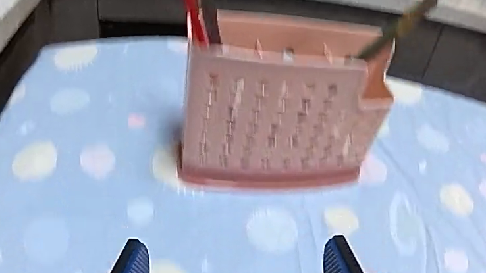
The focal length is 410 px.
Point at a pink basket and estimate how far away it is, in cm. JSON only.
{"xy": [282, 111], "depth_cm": 32.1}
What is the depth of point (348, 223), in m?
0.36
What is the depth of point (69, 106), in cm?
42.7
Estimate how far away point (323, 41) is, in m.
0.35
